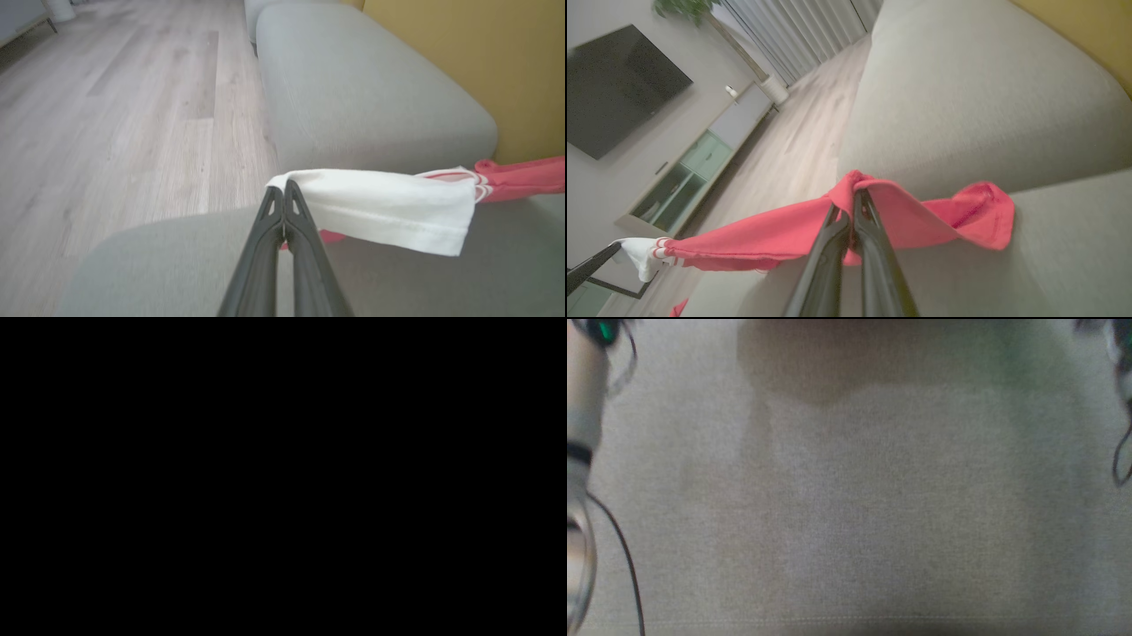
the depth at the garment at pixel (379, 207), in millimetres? Looks like 131 mm.
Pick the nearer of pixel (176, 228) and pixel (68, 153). Pixel (176, 228) is nearer.
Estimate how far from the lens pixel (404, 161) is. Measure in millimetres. It's roughly 507 mm from the lens.
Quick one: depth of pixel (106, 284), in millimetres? Approximately 269 mm.
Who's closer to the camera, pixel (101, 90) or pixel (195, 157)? Pixel (195, 157) is closer to the camera.
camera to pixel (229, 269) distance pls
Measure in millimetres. Depth: 274 mm.
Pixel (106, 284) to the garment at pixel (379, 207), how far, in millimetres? 343 mm
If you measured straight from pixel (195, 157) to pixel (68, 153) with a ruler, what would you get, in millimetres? approx 558 mm
